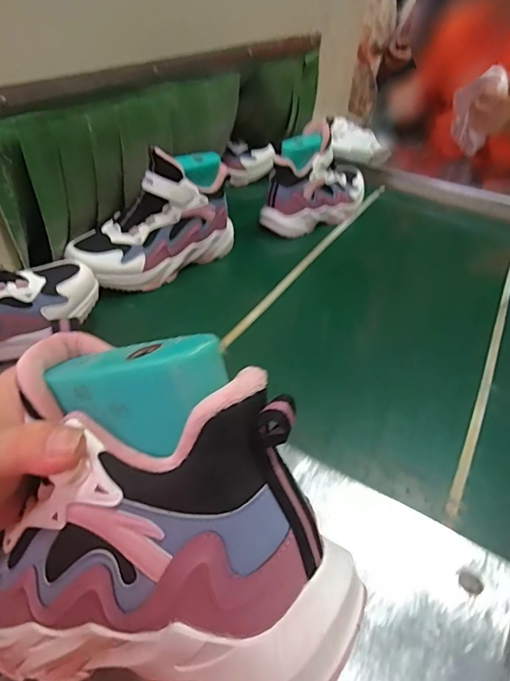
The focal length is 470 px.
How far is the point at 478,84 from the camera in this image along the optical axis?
3.076ft

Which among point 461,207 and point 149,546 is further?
point 461,207

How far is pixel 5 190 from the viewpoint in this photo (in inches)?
20.45

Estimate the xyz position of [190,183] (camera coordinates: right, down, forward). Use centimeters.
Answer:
(-9.4, -22.7, 67.3)

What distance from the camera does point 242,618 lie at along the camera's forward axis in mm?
182

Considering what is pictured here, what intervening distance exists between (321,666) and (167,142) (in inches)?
27.87

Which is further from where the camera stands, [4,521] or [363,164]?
[363,164]

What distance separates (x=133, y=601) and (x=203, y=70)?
0.751 metres

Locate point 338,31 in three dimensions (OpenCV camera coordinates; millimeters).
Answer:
(191, -706, 1064)

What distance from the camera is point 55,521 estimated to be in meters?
0.228

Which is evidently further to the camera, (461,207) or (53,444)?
(461,207)

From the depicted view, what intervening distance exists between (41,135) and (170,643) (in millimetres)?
543

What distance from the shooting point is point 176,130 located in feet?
2.360

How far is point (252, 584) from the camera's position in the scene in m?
0.180

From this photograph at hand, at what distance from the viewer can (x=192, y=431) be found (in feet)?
0.573

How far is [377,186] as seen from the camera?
102.8 cm

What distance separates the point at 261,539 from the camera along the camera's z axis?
0.180 metres

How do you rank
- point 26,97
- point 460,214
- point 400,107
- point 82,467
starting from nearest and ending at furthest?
point 82,467
point 26,97
point 460,214
point 400,107

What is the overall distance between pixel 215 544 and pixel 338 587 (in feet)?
0.182

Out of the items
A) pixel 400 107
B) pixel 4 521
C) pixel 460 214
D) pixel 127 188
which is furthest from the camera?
pixel 400 107

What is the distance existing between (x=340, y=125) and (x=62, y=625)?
116.0cm

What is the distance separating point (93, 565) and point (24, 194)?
481mm

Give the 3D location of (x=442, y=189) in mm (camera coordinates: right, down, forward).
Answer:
(413, -332, 1025)
